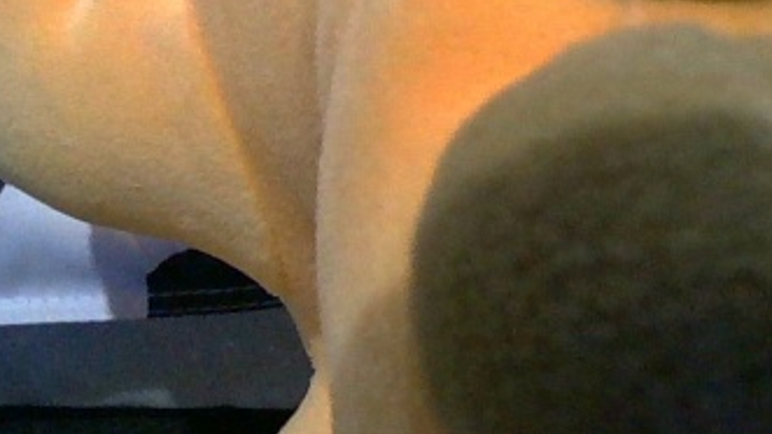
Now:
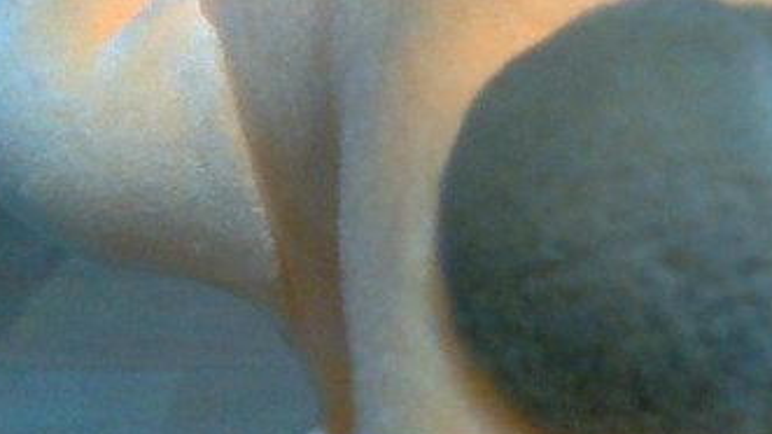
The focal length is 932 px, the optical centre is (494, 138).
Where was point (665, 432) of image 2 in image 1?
on the gripper
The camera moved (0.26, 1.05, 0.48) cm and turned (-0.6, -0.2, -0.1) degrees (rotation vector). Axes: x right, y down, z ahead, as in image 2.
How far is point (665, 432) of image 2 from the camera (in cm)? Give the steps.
Same point in image 1: it moves with the camera, so can't triangulate
Depth by eye: about 4.8 cm
